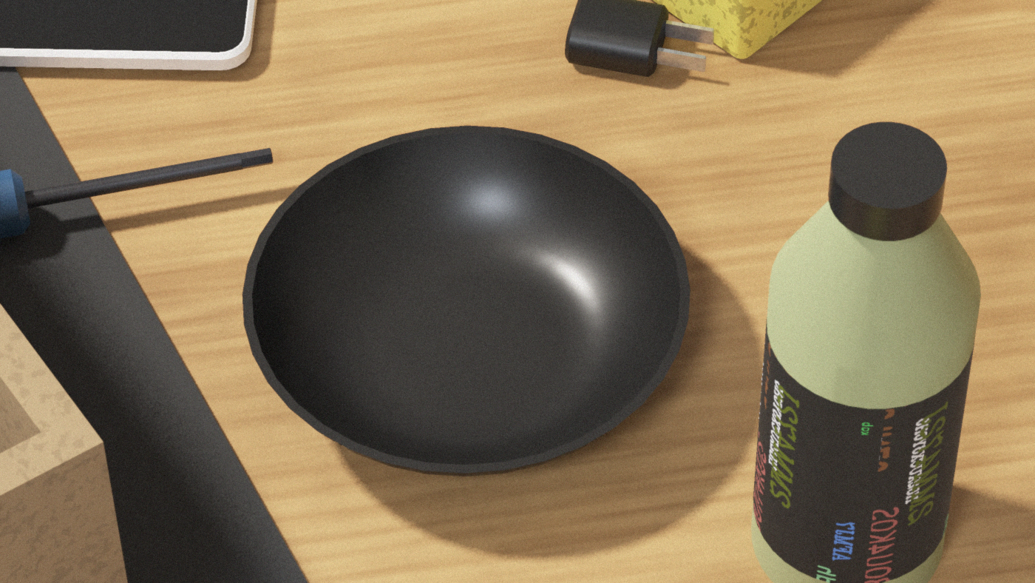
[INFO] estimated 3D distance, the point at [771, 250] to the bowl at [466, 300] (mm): 99
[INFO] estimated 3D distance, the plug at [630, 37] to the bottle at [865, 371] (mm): 245
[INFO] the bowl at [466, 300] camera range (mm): 1062
